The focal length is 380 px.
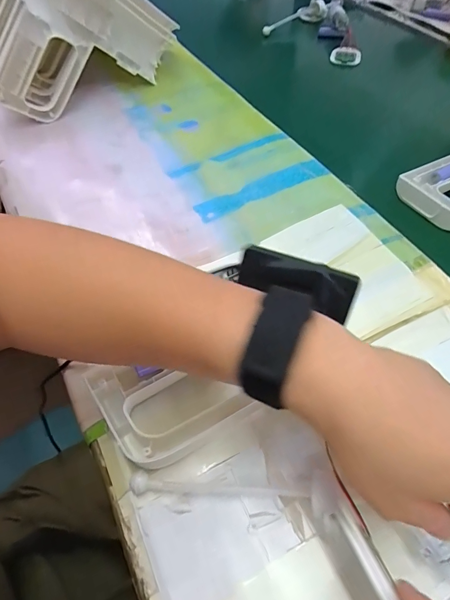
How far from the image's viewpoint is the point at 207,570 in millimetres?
234

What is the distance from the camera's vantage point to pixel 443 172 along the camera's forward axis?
425mm

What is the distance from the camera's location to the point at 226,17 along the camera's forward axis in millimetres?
1268

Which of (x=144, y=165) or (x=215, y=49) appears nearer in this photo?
(x=144, y=165)

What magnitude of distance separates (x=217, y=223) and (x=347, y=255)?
5.52 inches

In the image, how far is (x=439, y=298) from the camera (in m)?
0.338

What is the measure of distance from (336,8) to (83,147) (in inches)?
21.59

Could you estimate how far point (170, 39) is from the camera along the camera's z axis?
1.829 ft

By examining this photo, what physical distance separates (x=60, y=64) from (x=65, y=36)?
80 millimetres

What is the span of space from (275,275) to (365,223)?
0.237m

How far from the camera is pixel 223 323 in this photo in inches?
6.83

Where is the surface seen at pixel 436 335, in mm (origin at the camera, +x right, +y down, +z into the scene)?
(178, 30, 316)

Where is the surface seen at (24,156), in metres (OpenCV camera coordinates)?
(-0.255, -0.183, 0.478)

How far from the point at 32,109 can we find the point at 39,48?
0.072 meters

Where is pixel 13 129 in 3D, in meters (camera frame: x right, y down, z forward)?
(-0.280, -0.227, 0.498)

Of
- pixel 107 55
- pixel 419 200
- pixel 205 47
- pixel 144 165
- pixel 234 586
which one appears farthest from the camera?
pixel 205 47

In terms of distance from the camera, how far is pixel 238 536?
0.795 ft

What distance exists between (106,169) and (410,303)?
376 mm

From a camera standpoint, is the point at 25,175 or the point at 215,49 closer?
the point at 25,175

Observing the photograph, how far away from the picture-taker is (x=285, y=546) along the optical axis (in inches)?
9.42

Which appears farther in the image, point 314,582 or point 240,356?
point 314,582

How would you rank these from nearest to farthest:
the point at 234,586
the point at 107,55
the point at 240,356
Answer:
the point at 240,356 < the point at 234,586 < the point at 107,55

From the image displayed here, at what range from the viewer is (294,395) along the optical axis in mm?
161
